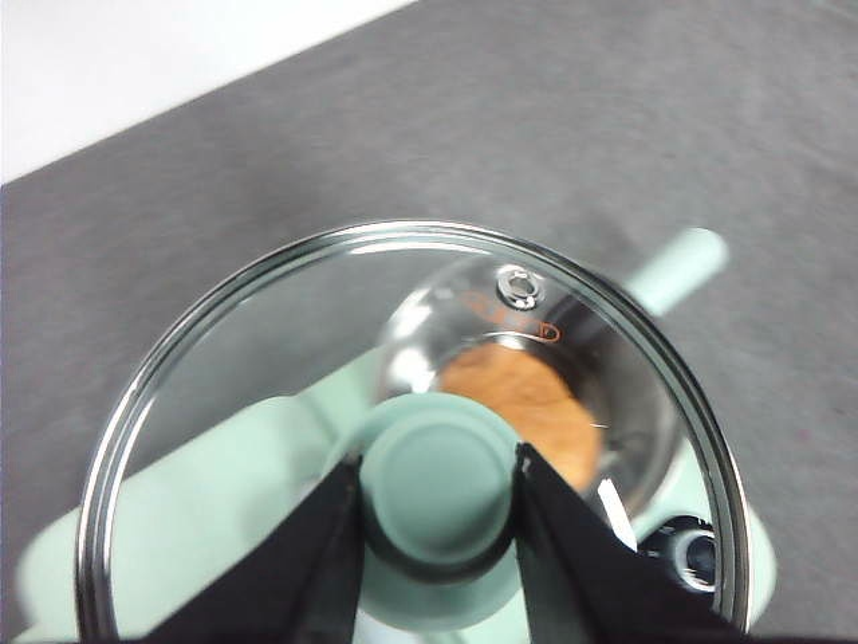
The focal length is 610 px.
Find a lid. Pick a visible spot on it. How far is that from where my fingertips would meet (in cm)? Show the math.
Where the fingertips would meet: at (443, 469), depth ~ 12.3 cm
Lid: at (421, 348), depth ~ 17.7 cm
Forward = object depth - fingertip depth = 17.7 - 12.3 = 5.4 cm
Right of the fingertips ~ -0.6 cm
Down from the fingertips ~ -2.2 cm
Distance = sqrt(forward**2 + right**2 + down**2) = sqrt(5.4**2 + (-0.6)**2 + (-2.2)**2) = 5.9 cm
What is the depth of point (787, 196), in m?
0.530
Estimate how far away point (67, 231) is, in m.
0.489
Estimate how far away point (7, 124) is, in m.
0.464
